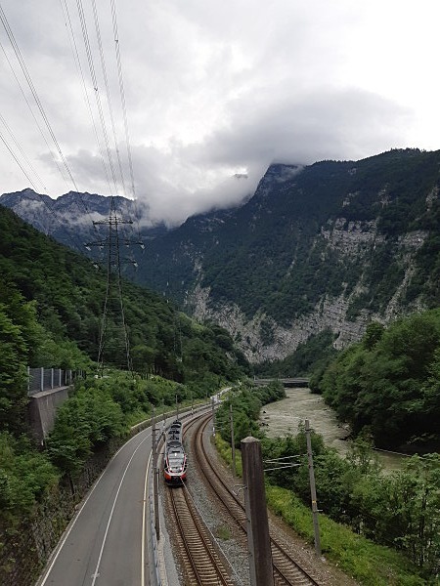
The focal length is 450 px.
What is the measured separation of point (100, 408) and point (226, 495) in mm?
15724

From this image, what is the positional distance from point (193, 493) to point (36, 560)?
14.8 metres

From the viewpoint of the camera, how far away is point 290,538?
80.3 ft

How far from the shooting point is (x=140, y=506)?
31.4 metres

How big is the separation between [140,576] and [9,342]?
16.8m

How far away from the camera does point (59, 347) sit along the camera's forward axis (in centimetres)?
5228

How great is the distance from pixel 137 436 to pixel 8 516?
41.1m

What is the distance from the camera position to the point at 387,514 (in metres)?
22.2

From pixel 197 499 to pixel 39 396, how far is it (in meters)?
13.7

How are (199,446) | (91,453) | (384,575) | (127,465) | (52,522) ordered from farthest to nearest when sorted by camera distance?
(199,446), (127,465), (91,453), (52,522), (384,575)

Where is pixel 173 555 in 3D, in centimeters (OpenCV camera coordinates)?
(-237, 1337, 2269)

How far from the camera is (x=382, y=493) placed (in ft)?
74.0

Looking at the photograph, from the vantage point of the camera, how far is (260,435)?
4678 cm

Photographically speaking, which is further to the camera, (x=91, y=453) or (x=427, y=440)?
(x=427, y=440)

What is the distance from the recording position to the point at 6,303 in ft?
113

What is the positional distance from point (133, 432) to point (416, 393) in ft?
117

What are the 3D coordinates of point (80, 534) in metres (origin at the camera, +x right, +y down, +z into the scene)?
(-8.27, 14.36, 26.44)

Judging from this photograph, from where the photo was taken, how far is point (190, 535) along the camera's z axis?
25328mm

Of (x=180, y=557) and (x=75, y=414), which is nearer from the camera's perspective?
(x=180, y=557)

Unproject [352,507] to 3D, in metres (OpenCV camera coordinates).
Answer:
(8.21, 13.30, 27.61)

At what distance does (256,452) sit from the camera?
6.43m

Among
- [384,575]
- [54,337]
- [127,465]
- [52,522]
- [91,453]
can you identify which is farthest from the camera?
[54,337]

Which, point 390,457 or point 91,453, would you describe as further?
point 390,457
